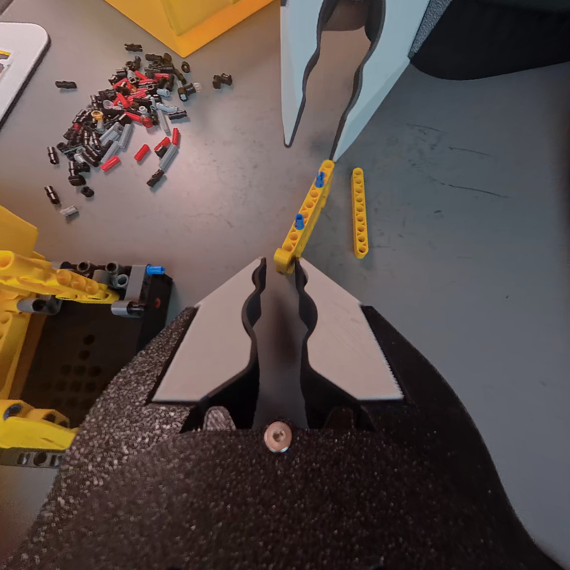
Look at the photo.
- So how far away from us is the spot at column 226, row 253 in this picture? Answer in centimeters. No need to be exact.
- 17cm
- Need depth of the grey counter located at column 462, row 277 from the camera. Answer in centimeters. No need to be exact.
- 16cm
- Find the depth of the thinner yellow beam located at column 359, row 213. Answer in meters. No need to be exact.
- 0.17m
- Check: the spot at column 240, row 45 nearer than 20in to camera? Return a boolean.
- True
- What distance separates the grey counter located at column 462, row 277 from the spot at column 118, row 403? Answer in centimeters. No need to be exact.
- 20cm
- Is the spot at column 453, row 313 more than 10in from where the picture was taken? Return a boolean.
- False
